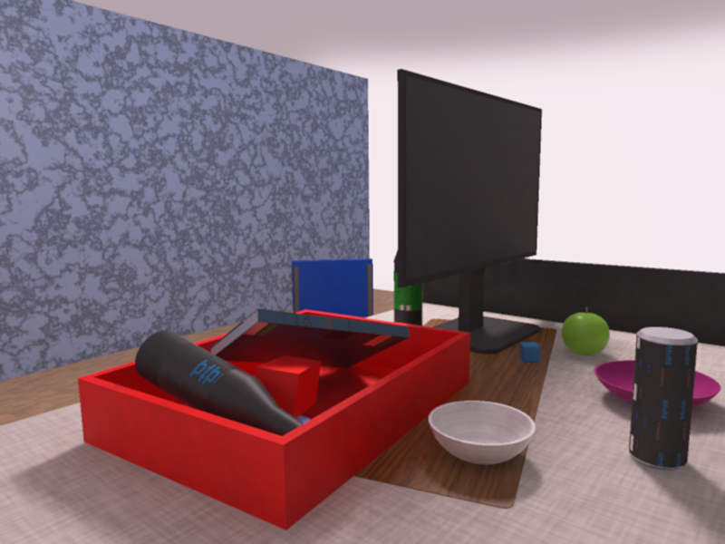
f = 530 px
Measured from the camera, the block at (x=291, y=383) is 0.572m away.
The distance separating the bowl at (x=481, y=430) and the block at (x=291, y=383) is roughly 0.220m.
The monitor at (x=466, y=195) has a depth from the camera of 0.936m.
